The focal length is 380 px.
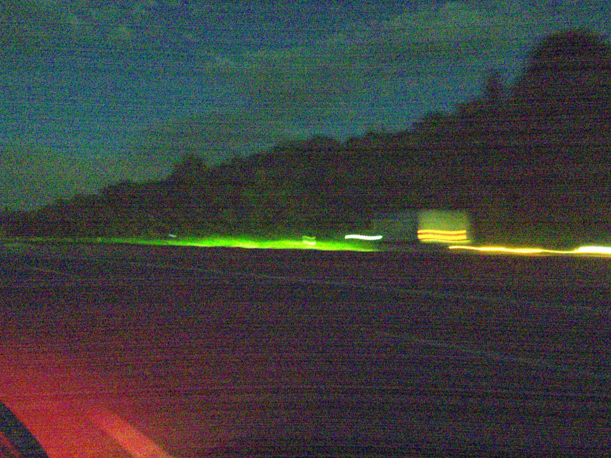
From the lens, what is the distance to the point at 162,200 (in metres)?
59.5

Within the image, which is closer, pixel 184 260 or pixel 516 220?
pixel 184 260

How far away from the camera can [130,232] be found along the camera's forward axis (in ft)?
229

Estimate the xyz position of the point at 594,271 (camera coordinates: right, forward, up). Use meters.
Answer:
(5.90, 7.75, -0.84)

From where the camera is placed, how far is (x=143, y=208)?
214 feet

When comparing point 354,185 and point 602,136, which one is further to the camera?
point 354,185

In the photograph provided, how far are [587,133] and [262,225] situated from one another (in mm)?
34808

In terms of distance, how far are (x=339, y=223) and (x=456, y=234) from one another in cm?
2029

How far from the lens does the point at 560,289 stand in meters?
8.02

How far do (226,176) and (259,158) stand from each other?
515 cm

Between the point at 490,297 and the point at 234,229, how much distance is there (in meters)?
46.8

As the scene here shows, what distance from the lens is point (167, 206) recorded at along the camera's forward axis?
197 ft

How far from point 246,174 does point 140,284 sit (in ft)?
123

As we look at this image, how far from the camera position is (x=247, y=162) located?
51.2 metres

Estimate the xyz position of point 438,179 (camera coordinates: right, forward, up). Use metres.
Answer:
(11.20, 32.08, 4.06)

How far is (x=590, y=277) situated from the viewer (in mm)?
7785

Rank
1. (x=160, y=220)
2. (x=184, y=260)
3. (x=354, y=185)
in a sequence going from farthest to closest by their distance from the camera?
(x=160, y=220), (x=354, y=185), (x=184, y=260)

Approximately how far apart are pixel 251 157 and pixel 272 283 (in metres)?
45.9

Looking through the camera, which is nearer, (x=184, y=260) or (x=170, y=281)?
(x=170, y=281)

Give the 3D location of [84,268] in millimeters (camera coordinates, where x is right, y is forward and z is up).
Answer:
(-10080, 17476, -1755)

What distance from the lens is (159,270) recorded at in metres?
15.6

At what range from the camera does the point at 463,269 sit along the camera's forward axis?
9.46 m

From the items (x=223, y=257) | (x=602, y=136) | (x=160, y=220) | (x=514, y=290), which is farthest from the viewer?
(x=160, y=220)
